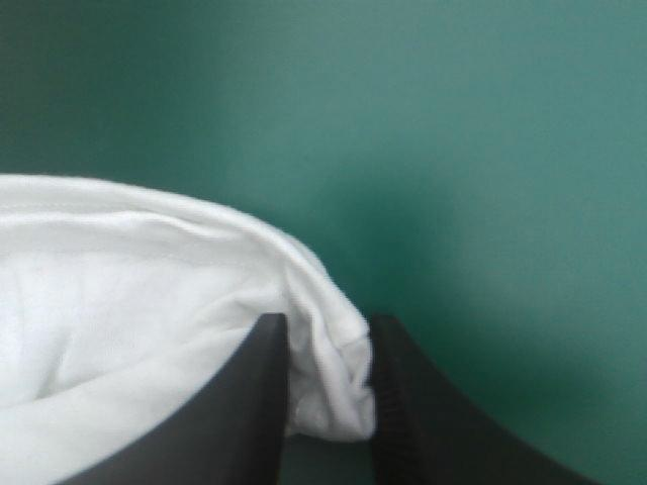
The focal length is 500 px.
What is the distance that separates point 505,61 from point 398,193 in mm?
42

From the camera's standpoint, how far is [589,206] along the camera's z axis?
0.403 feet

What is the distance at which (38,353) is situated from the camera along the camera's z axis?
131 mm

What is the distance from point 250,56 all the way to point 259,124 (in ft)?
0.061

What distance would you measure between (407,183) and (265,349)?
0.057 m

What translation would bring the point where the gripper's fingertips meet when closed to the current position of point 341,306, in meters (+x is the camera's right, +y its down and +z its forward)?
(0.003, -0.011, -0.004)

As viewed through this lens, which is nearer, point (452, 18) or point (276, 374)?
point (276, 374)

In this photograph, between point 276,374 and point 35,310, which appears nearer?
point 276,374

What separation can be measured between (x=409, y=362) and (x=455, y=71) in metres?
0.075

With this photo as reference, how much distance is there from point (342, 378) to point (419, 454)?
50 millimetres

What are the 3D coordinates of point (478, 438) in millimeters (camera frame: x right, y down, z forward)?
(22, 31, 71)

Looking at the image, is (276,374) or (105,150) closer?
(276,374)

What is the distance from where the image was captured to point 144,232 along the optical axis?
12.7 centimetres

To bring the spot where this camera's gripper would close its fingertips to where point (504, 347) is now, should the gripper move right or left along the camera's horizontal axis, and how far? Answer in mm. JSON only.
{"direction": "right", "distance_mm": 44}

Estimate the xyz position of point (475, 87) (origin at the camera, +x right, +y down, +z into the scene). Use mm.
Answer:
(39, -33, 127)

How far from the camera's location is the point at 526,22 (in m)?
0.126

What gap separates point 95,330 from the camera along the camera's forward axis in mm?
131

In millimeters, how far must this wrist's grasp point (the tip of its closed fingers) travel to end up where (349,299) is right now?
15

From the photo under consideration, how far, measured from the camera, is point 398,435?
0.269 ft

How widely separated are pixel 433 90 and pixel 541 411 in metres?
0.084

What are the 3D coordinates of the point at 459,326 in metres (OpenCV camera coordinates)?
(0.035, 0.027, 0.126)

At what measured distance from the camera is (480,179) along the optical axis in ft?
0.414

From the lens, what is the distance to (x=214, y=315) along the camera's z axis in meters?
0.127

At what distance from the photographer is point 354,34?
131 mm

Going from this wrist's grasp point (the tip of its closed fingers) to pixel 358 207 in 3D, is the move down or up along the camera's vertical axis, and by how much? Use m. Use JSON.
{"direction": "up", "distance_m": 0.035}
